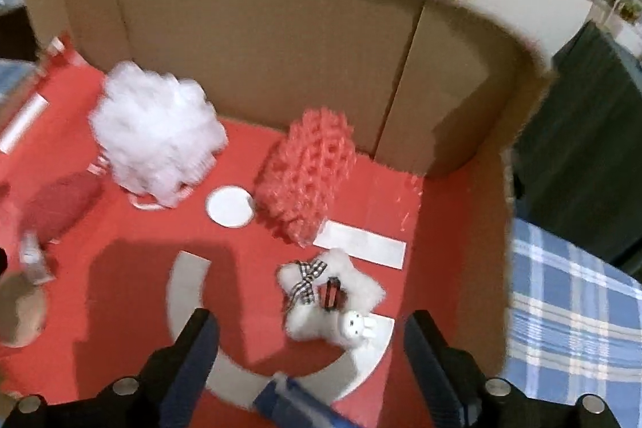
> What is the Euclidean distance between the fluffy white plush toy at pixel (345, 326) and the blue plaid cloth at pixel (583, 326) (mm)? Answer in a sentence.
Going straight from the fluffy white plush toy at pixel (345, 326) to the blue plaid cloth at pixel (583, 326) covers 208 mm.
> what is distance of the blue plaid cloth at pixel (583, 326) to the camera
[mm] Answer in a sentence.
The z-distance from the camera to the blue plaid cloth at pixel (583, 326) is 214 mm.
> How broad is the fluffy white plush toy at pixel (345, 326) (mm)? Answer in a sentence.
To fit around the fluffy white plush toy at pixel (345, 326), the fingers should spread 58 mm.
